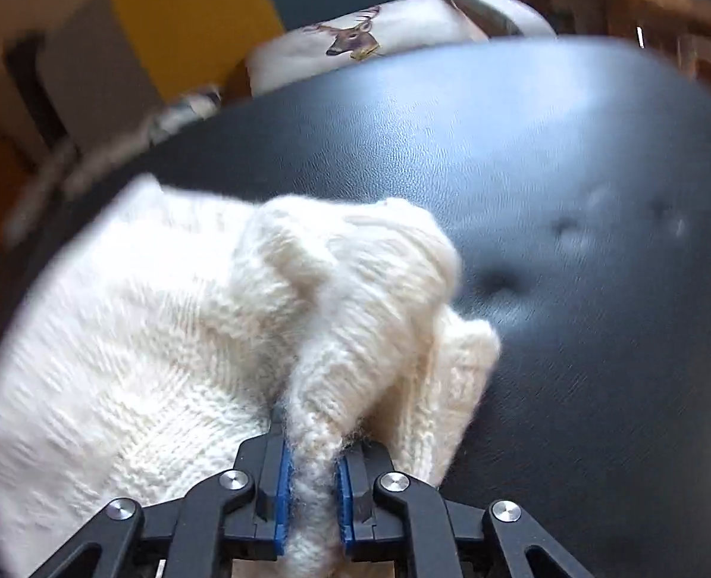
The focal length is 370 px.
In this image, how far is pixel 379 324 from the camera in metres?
0.10

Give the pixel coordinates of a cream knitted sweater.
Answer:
[145,361]

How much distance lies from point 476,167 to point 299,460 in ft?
0.69

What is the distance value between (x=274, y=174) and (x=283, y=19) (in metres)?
0.71

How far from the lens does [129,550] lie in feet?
0.15

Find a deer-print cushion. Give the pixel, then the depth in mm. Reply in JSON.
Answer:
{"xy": [353, 35], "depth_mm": 603}

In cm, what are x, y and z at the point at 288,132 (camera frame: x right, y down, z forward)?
(-5.9, -14.8, 31.8)

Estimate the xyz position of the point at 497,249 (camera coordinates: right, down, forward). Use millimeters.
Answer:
(78, -22, 189)

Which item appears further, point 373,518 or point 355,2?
point 355,2

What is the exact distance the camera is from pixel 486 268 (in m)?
0.18

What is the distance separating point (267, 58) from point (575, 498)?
2.808 feet

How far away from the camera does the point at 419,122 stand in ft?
0.89

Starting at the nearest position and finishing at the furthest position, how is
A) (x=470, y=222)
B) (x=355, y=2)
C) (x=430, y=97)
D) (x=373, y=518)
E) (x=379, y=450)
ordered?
(x=373, y=518)
(x=379, y=450)
(x=470, y=222)
(x=430, y=97)
(x=355, y=2)

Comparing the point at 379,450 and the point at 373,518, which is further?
the point at 379,450

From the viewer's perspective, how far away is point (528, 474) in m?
0.13

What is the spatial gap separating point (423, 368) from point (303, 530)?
2.35 inches

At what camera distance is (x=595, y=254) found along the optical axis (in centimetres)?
16.9

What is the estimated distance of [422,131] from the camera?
26.3 centimetres

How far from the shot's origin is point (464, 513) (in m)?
0.07
